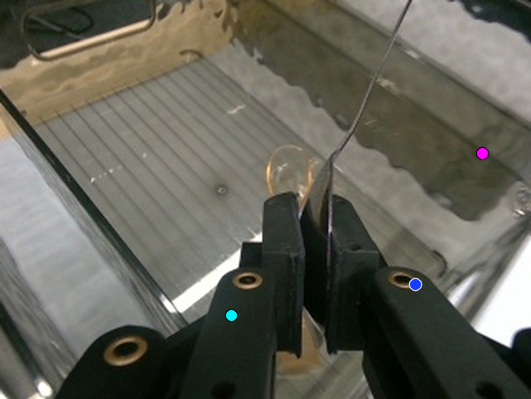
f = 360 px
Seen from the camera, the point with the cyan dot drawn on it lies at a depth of 0.062 m.
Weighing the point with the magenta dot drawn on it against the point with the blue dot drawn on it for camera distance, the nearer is the point with the blue dot drawn on it.
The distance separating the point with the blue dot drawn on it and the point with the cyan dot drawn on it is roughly 0.036 m.
